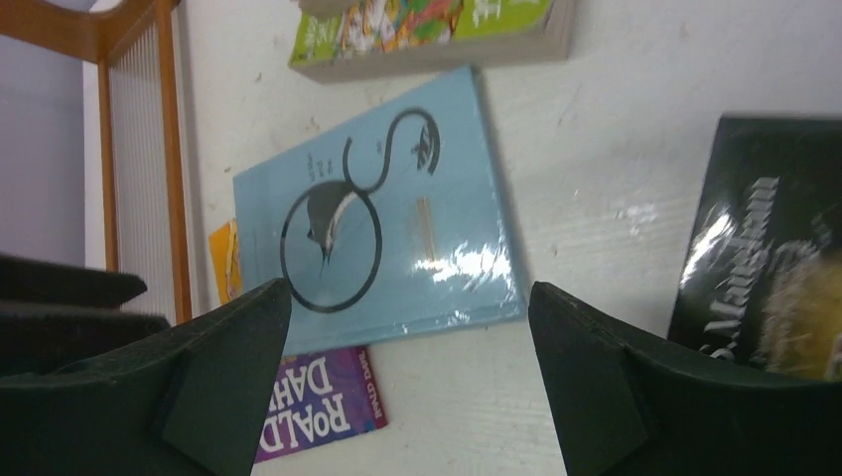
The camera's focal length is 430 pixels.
Estimate the left/right move needed to align the gripper with the black circle drawing seen at (329, 197). [centimetres]
5.8 left
Tell me how far the end effector's fingertips are from the green book seen at (395, 37). [centimetres] Leave out the unit.
18.5
How far laterally do the gripper fingers have to travel to be aligned with the Roald Dahl book seen at (326, 409) (centimetres)?
6.1 left
How far away from the fingertips is the light-blue book seen at (372, 217) (centimetres)? Leave out the unit.
13.4
Give the depth of the Roald Dahl book seen at (326, 409) relative to the camera. [centimetres] Leave out the unit.
30.0
